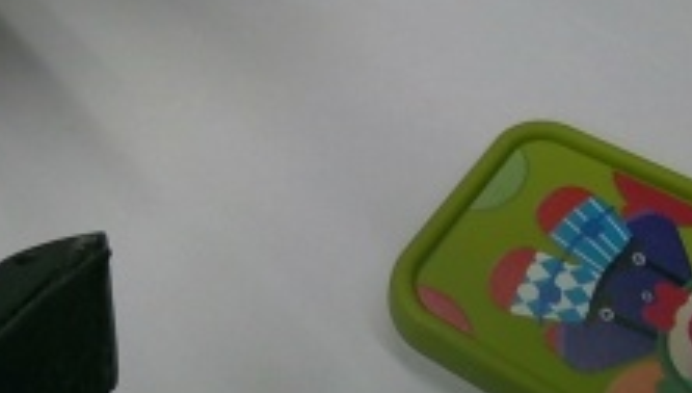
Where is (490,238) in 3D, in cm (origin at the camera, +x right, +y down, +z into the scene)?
(3.5, 1.0, 16.4)

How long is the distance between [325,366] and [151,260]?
57 mm

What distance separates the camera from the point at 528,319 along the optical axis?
0.150 metres

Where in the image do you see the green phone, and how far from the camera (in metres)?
(671,332), 0.144 metres

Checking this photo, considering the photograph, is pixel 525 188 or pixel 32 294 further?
pixel 525 188

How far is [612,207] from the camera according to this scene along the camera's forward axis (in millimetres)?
166

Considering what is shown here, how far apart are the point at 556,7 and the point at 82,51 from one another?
164 mm

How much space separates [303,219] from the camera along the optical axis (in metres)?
0.184

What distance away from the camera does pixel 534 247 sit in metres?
0.161

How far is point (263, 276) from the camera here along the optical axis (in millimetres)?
175

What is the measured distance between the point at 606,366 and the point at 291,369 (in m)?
0.070

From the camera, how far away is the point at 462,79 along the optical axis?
0.212 meters

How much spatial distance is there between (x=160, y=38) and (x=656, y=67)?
16.5 cm

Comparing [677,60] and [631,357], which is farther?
[677,60]

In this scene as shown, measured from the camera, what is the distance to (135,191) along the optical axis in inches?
7.74

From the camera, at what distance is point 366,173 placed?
7.57 inches

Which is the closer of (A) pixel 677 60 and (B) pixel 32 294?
(B) pixel 32 294

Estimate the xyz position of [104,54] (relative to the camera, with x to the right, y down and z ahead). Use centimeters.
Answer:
(-8.3, -4.9, 23.7)
